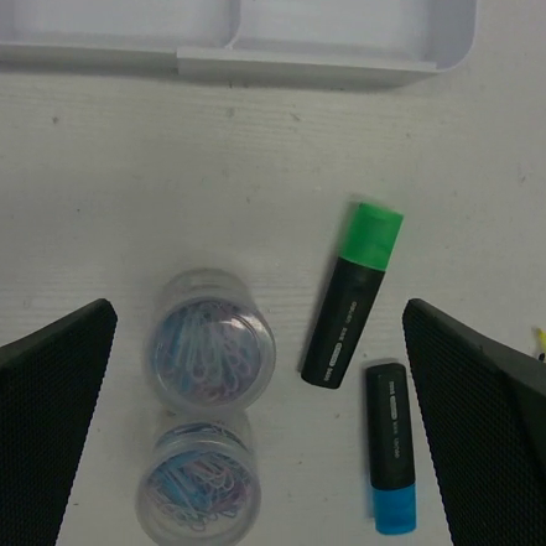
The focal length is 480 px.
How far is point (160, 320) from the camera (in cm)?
20.5
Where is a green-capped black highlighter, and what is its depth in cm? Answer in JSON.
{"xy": [368, 243], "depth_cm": 25.5}
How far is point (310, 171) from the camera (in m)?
0.259
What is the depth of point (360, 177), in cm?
26.4
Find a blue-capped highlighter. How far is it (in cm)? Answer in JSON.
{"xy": [390, 452], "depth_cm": 28.0}
